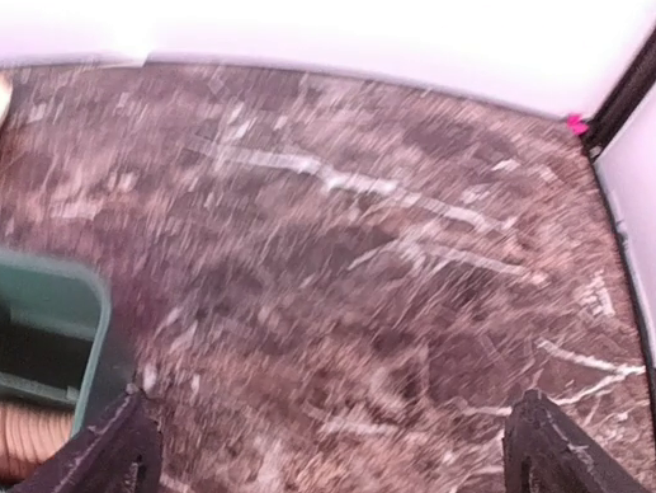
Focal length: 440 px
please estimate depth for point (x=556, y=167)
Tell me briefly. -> Seen from the camera, point (x=556, y=167) lies at a depth of 16.3 inches.
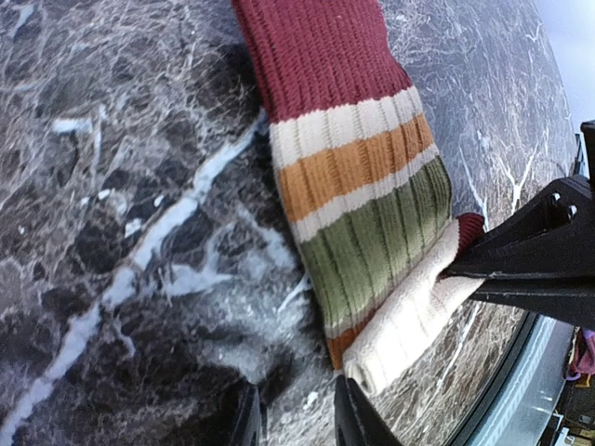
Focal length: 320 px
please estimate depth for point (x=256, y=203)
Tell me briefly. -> Seen from the camera, point (x=256, y=203) lies at a depth of 3.8 inches.
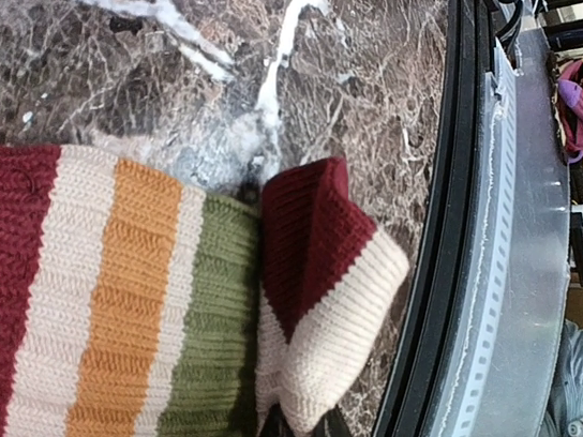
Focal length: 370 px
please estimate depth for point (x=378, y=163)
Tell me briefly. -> Seen from the camera, point (x=378, y=163) lies at a depth of 5.5 inches.
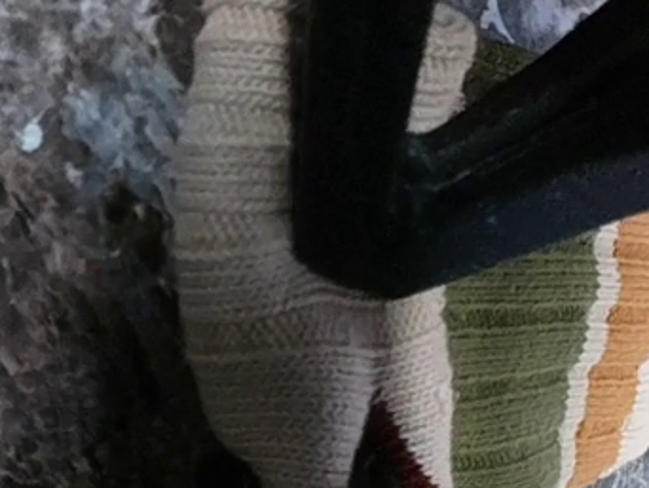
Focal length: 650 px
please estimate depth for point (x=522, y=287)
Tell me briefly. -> Seen from the camera, point (x=522, y=287) lies at a depth of 4.0 inches.
